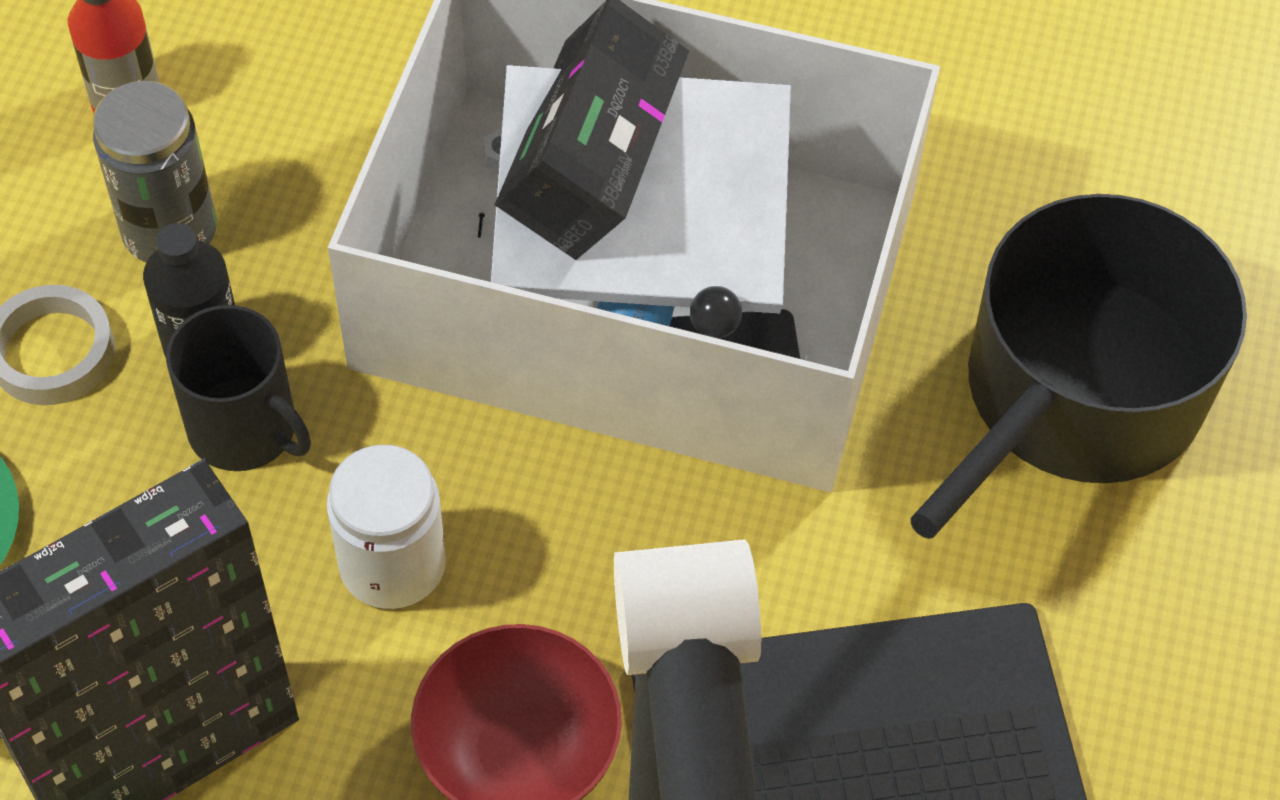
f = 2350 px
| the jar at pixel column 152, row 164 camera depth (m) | 1.82 |
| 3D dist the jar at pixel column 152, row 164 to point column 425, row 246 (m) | 0.24 |
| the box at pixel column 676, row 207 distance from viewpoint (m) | 1.81 |
